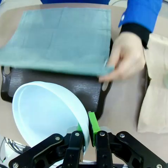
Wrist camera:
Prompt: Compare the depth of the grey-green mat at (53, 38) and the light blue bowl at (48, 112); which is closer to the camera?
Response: light blue bowl

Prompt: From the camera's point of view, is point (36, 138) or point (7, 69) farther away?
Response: point (7, 69)

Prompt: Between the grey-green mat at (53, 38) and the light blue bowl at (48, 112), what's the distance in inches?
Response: 12.7

